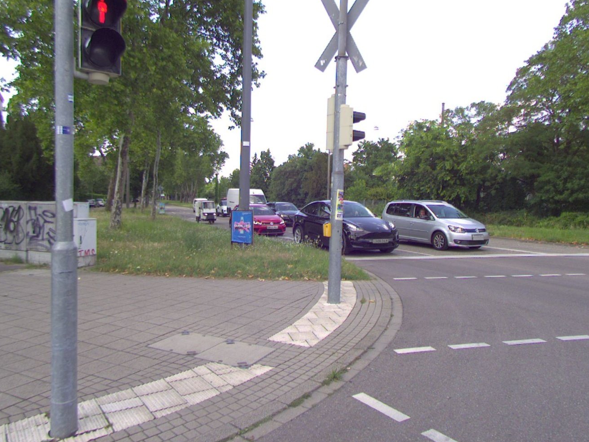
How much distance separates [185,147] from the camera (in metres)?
48.0

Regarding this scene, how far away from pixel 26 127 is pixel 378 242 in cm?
4679

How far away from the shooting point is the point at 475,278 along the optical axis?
929cm

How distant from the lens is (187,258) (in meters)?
11.1

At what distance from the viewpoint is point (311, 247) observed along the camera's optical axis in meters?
11.7

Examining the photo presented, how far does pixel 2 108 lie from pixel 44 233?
37.2 ft

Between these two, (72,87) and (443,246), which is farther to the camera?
(443,246)

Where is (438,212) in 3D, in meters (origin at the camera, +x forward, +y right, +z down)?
(16.72, 5.34, -0.32)

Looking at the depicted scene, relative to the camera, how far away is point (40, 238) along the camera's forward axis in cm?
1018

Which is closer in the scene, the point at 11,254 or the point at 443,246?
the point at 11,254

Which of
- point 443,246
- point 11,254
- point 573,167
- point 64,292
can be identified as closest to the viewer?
point 64,292

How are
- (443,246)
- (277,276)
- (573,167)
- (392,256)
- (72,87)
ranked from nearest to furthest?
1. (72,87)
2. (277,276)
3. (392,256)
4. (443,246)
5. (573,167)

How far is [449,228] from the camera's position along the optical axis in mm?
14706

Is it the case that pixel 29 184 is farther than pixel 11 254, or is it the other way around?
pixel 29 184

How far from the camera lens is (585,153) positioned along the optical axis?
3485 cm

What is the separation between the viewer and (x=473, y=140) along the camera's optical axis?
117 feet

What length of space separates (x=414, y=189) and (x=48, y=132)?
35.3 meters

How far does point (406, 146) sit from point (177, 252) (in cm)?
3352

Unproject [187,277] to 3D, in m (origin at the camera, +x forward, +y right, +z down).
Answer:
(8.94, -2.15, 1.08)

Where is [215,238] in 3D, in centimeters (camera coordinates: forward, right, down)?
(1511, -267, 58)

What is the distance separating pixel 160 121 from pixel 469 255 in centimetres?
1609

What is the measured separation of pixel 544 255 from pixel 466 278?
570cm

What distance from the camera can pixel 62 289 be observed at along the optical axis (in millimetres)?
7487
